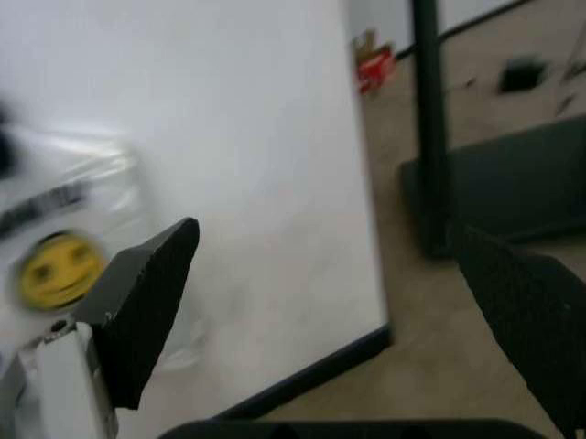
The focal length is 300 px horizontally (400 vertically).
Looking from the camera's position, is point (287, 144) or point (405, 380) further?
point (405, 380)

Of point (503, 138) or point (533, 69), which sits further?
point (533, 69)

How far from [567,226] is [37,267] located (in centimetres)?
113.6

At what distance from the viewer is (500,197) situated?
876mm

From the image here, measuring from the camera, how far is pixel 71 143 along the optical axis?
1.370 ft

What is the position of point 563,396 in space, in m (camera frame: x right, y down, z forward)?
(0.068, 0.033, 0.074)

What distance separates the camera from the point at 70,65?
15.84 inches

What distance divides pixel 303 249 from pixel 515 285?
1.608 feet

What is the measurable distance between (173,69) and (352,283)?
447 mm

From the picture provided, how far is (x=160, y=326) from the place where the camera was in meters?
0.092

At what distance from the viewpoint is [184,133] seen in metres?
0.462

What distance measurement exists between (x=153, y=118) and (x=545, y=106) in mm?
1627

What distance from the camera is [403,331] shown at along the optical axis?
0.733m

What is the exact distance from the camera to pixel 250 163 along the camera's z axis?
501 mm

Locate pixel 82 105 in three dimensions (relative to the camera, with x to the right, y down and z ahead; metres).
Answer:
(-0.297, -0.125, 0.420)

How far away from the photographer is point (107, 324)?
70mm
